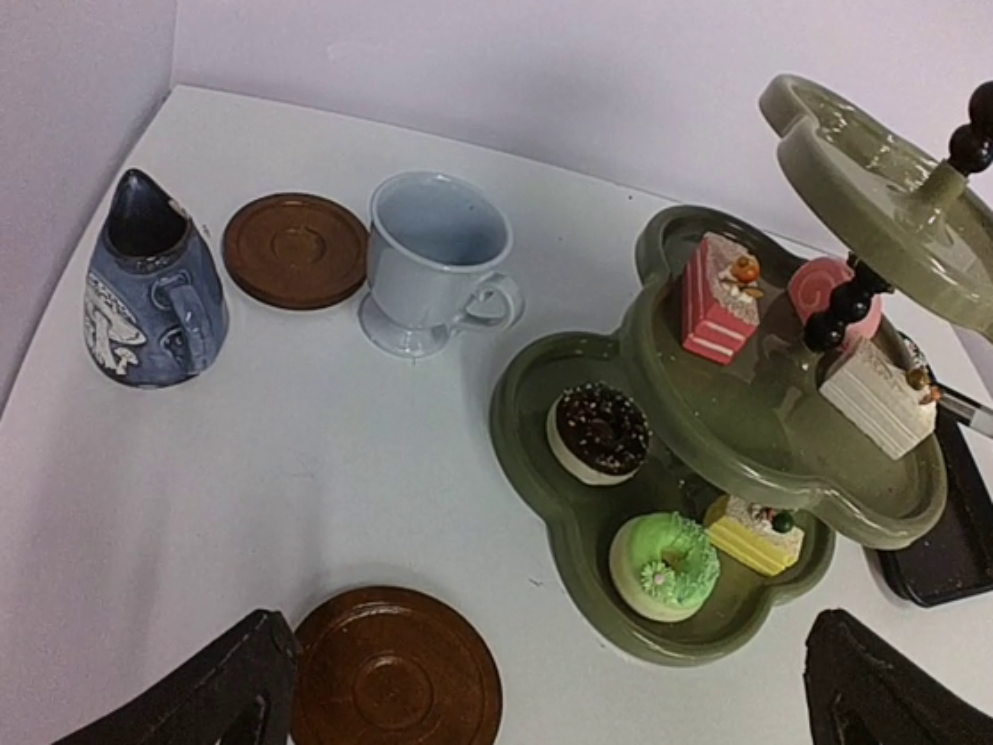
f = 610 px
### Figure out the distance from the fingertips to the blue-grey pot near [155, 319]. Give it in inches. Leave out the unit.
11.0

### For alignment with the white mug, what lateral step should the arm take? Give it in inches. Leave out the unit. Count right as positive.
-2.9

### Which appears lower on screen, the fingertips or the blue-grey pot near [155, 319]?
the fingertips

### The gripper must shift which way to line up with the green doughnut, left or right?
right

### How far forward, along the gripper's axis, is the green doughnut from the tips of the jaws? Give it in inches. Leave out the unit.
7.7

